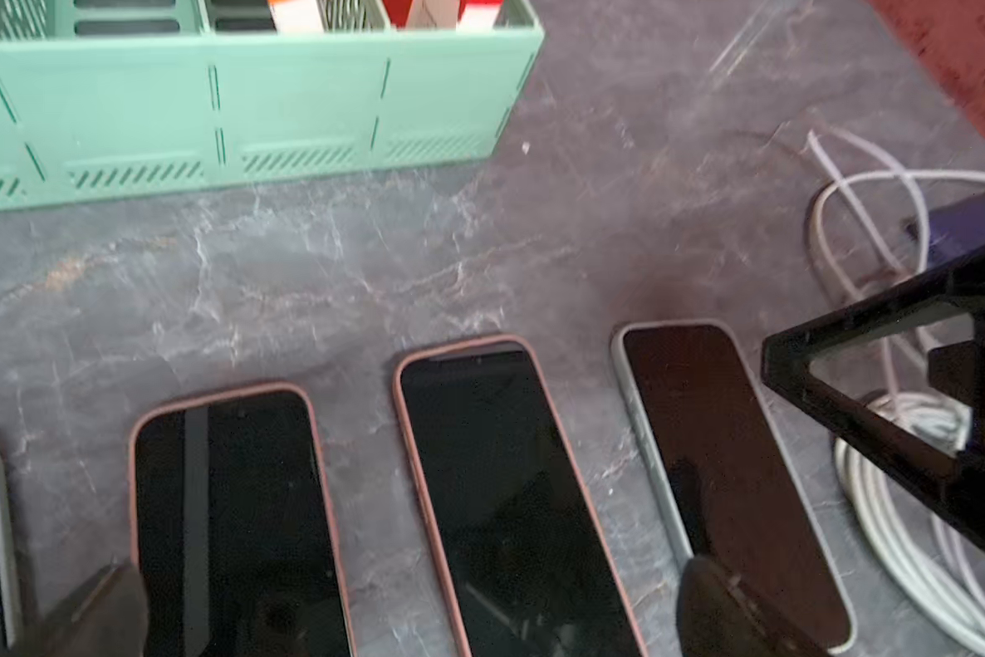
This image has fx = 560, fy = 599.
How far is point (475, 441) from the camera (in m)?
0.26
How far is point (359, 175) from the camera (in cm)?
32.9
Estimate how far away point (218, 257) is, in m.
0.28
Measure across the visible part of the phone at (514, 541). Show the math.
Real span ≈ 7.5 cm
Edges: (437, 567), (594, 515)
Span in pixels = √((594 - 437)² + (567 - 515)²) = 165 px
